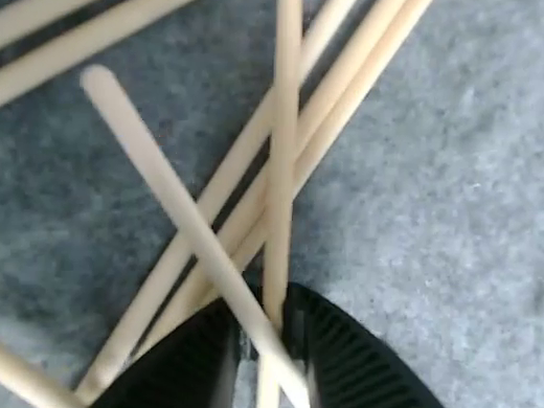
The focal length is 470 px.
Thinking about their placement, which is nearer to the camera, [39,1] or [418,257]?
[39,1]

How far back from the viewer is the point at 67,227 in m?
0.104

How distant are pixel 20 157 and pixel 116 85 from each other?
2.4 cm

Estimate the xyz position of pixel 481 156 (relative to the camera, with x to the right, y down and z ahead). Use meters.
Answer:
(0.056, -0.013, 0.123)

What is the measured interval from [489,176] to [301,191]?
5.3 centimetres

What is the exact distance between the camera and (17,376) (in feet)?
0.331

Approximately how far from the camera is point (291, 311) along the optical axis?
108 millimetres

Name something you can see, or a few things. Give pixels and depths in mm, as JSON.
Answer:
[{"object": "single chopstick", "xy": [280, 110], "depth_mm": 106}]

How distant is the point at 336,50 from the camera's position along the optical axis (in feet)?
0.363

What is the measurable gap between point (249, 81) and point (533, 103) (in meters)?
0.078

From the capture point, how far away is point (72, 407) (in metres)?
0.105

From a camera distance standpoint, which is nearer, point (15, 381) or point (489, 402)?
point (15, 381)

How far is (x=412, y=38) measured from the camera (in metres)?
0.114

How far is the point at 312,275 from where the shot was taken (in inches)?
4.62

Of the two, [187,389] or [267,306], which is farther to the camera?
[267,306]

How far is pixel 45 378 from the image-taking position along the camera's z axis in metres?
0.104

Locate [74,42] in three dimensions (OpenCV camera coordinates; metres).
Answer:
(-0.039, -0.032, 0.097)

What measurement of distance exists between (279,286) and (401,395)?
0.121ft
